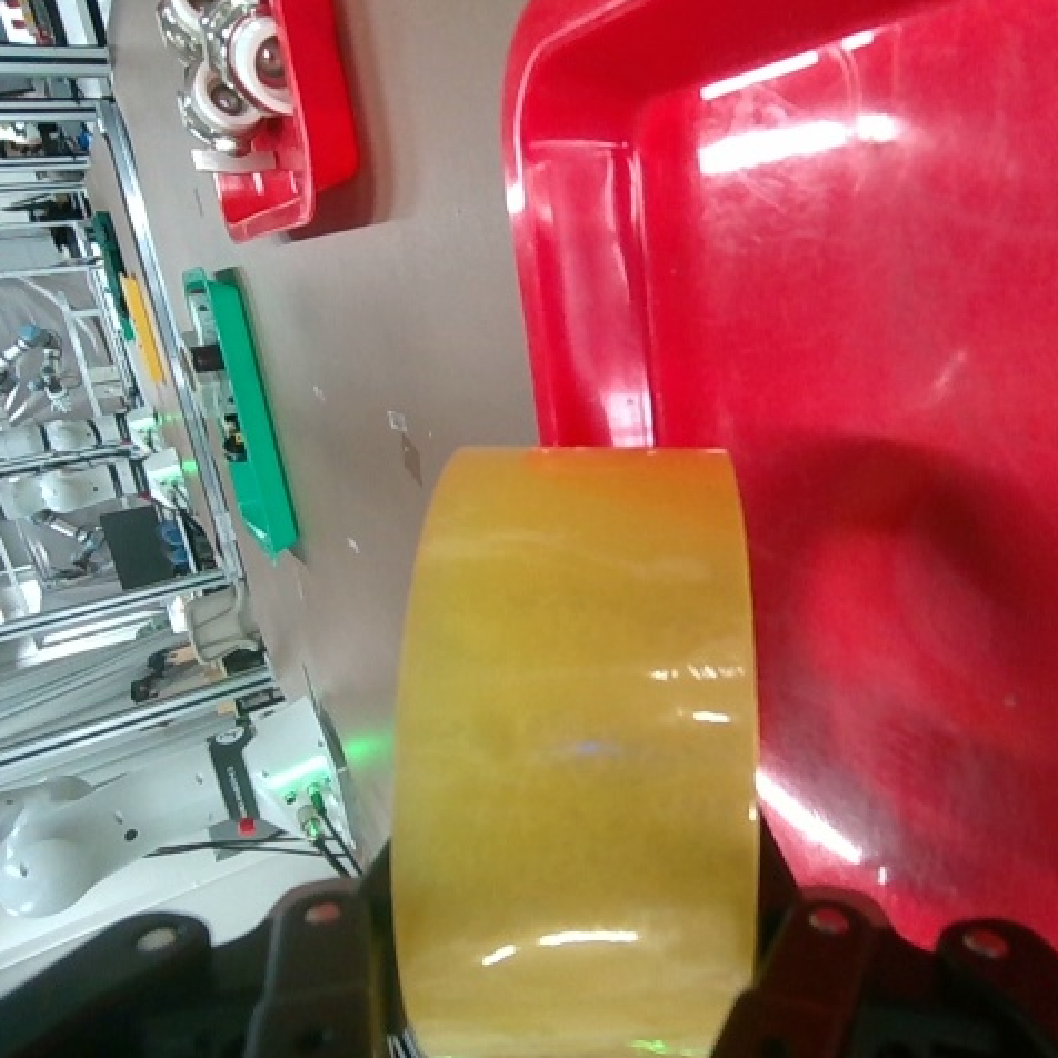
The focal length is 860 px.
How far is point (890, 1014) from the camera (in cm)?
10.3
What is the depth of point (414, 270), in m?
0.414
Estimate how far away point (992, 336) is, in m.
0.153
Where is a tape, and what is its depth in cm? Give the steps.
Position in the image: (581, 703)
Edge pixels: (396, 752), (756, 752)
Size in the image = 756 − 396 = 360 px
Physical size ≈ 4.6 cm
Depth = focal length × physical size / size in the image = 860 × 4.6 / 360 = 11.0 cm
